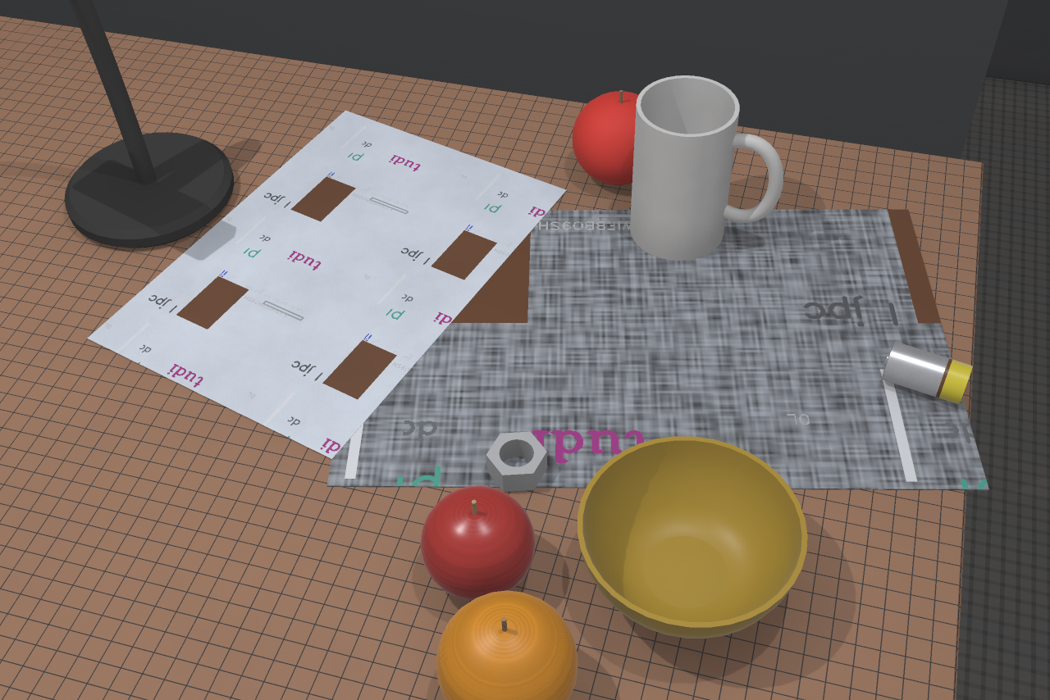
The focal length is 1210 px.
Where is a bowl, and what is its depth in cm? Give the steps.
Position in the image: (691, 536)
Edges: (578, 537), (806, 537)
Size in the image = 806 - 578 = 228 px
True size ~ 12.3 cm
Depth = focal length * true size / size in the image = 1210 * 12.3 / 228 = 65.3 cm
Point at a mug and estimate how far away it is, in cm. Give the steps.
Position in the image: (691, 167)
Edges: (703, 255), (712, 80)
Size in the image = sqrt((712 - 703)**2 + (255 - 80)**2) = 175 px
True size ~ 12.2 cm
Depth = focal length * true size / size in the image = 1210 * 12.2 / 175 = 84.4 cm
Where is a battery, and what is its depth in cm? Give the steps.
Position in the image: (927, 372)
Edges: (886, 359), (966, 385)
Size in the image = sqrt((966 - 886)**2 + (385 - 359)**2) = 84 px
True size ~ 5.1 cm
Depth = focal length * true size / size in the image = 1210 * 5.1 / 84 = 73.5 cm
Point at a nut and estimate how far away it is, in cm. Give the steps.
Position in the image: (517, 448)
Edges: (486, 461), (546, 461)
Size in the image = 546 - 486 = 60 px
True size ~ 3.6 cm
Depth = focal length * true size / size in the image = 1210 * 3.6 / 60 = 72.6 cm
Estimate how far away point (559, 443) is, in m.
0.76
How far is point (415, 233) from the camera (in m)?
0.89
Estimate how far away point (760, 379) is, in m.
0.79
